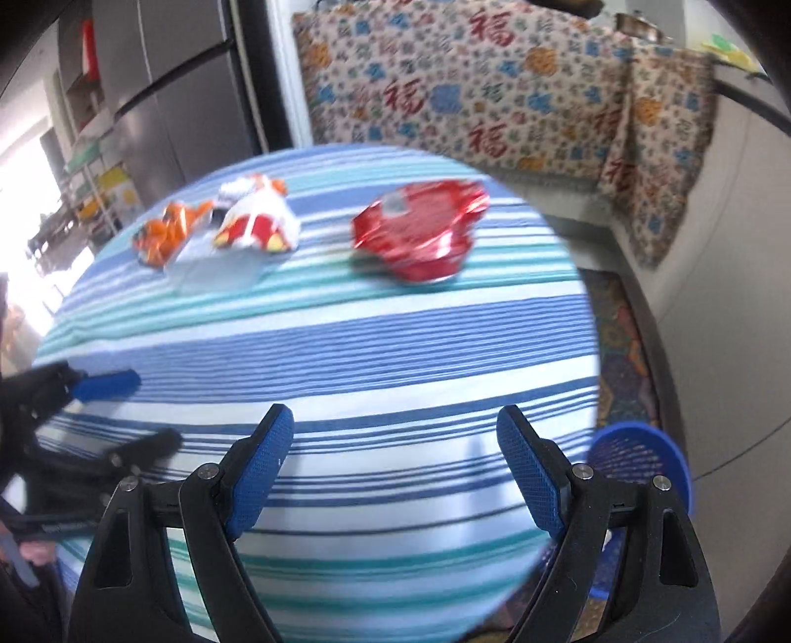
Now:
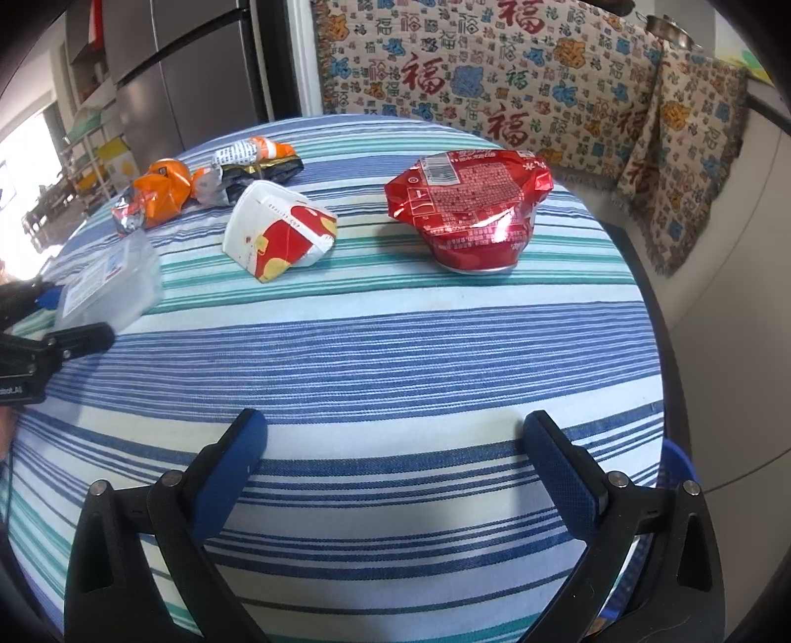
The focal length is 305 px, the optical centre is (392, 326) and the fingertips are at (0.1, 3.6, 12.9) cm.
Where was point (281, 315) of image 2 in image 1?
[278, 324]
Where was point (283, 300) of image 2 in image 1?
[278, 313]
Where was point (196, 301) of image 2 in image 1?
[211, 317]
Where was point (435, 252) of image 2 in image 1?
[389, 270]
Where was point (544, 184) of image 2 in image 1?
[478, 207]
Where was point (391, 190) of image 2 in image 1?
[356, 224]
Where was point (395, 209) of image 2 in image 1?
[358, 240]
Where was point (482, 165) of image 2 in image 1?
[429, 196]
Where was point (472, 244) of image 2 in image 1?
[417, 261]
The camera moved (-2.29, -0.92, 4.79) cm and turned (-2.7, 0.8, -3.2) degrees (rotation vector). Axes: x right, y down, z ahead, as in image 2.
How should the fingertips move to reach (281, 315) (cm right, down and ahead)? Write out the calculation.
Match in image 1: (278, 324)
Lens distortion: small
Without the rotation = (278, 324) rotated by (2.7, -0.8, 3.2) degrees = (274, 303)
Parallax in y = 303 − 315 = -12 px
Pixels from centre = 303 − 326 = -23 px
Depth = (focal length × move down − pixels from centre × move ahead) / parallax = (305 × (-0.92) − (-23) × 4.79) / (-12) = (-280.6 − (-110.17)) / (-12) = -170.43 / (-12) = 14.2 cm
Right of the camera ≈ -5.4 cm
Down from the camera ≈ -0.5 cm
From the fingertips = (right, down, depth) − fingertips = (-5.4, -0.5, 14.2) − (0.1, 3.6, 12.9) = (-5.5, -4.1, 1.3) cm
Between the fingers? no
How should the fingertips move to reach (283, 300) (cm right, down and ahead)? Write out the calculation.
Match in image 1: (278, 313)
Lens distortion: small
Without the rotation = (278, 313) rotated by (2.7, -0.8, 3.2) degrees = (274, 292)
Parallax in x = 274 − 283 = -9 px, too small to triangulate
Estimated depth ≈ 15.1 cm
Right of the camera ≈ -5.7 cm
Down from the camera ≈ -1.3 cm
From the fingertips = (right, down, depth) − fingertips = (-5.7, -1.3, 15.1) − (0.1, 3.6, 12.9) = (-5.8, -4.9, 2.2) cm
Between the fingers? no
